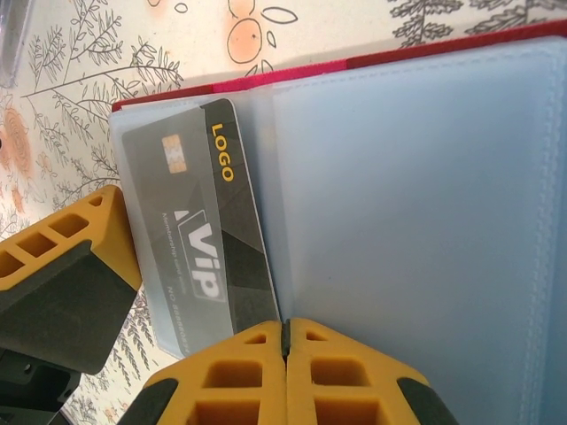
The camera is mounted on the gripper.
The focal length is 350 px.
What's the camera depth reading for pixel (x=181, y=256), in centimeters? Number only. 11.5
I'd like the distance from the camera to pixel (x=276, y=291). Give it in centimeters. Number only. 9.9
How far back is pixel (x=178, y=99) relative to pixel (x=462, y=189), as seen by the camera, in centimeters? Number only. 3.4
Find which of pixel (x=418, y=228) and pixel (x=174, y=331) lies farther from the camera. pixel (x=174, y=331)
What's the depth to pixel (x=311, y=291), in centimeters? Number only. 9.1
How far are pixel (x=311, y=291) and pixel (x=178, y=99) from each other, in centimeters? Number only. 6.4
